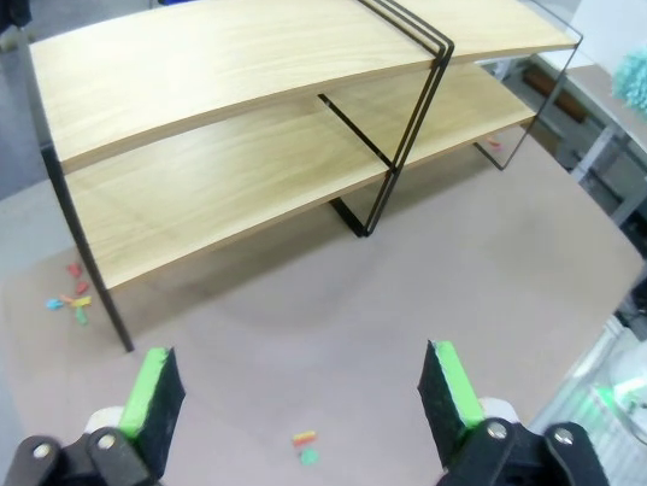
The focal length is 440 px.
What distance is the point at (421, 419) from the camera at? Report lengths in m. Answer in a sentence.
In this image, the depth of the point at (421, 419) is roughly 0.562 m.
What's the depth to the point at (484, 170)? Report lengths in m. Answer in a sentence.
The distance between the camera and the point at (484, 170) comes out to 0.895 m.
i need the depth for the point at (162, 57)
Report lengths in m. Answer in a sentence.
The distance between the camera and the point at (162, 57) comes out to 0.356 m.
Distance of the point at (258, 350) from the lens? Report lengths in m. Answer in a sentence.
Along the camera's viewing axis, the point at (258, 350) is 0.577 m out.
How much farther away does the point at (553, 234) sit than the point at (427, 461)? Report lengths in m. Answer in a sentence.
The distance from the camera to the point at (553, 234) minus the distance to the point at (427, 461) comes out to 0.300 m.
